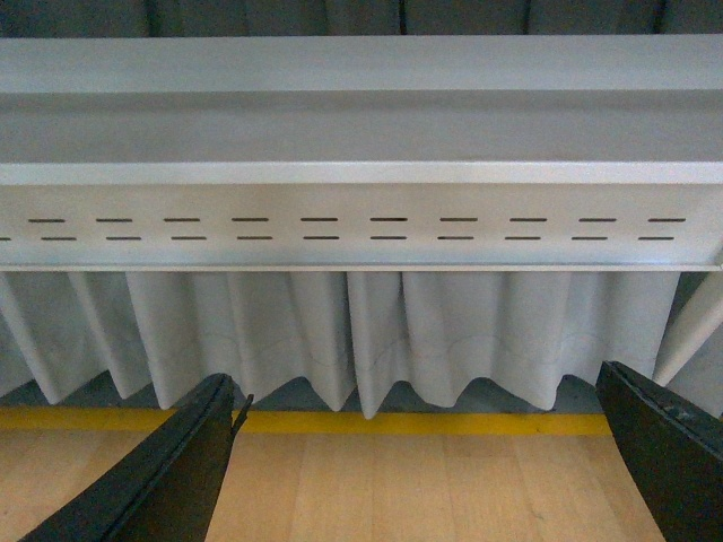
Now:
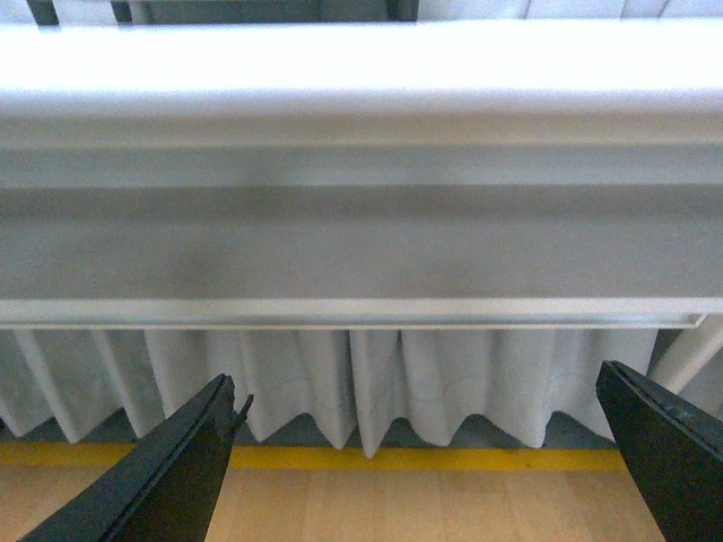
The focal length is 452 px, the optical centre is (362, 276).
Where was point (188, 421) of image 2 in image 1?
on the gripper
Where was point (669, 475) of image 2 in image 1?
on the gripper
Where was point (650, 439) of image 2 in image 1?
on the gripper
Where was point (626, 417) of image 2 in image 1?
on the gripper
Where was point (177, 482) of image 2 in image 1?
on the gripper
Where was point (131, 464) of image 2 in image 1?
on the gripper
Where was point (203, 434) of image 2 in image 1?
on the gripper
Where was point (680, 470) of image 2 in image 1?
on the gripper
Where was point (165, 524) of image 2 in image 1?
on the gripper
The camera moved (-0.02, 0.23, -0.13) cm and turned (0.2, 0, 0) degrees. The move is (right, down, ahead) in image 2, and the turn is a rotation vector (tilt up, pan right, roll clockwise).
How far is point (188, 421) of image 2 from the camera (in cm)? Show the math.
Match in image 1: it moves with the camera, so can't triangulate
Depth ≈ 8.1 cm
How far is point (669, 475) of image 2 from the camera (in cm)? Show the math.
Match in image 1: it moves with the camera, so can't triangulate
Depth ≈ 8.0 cm
